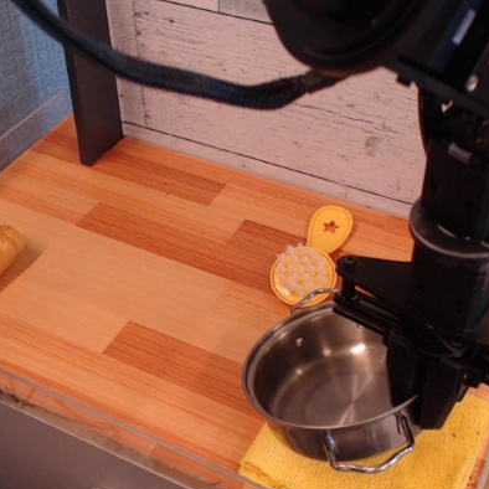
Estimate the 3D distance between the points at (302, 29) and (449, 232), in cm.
12.0
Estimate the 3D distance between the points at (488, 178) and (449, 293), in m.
0.06
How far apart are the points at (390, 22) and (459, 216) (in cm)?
11.4
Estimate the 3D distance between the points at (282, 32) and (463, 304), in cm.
14.6
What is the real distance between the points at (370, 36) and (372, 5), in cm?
0.6
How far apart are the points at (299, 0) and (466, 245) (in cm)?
14.0
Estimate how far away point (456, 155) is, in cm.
25.1
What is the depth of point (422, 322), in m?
0.30
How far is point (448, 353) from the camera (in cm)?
31.6
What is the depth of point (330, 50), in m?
0.17
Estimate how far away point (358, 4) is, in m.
0.16
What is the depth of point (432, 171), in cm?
26.4
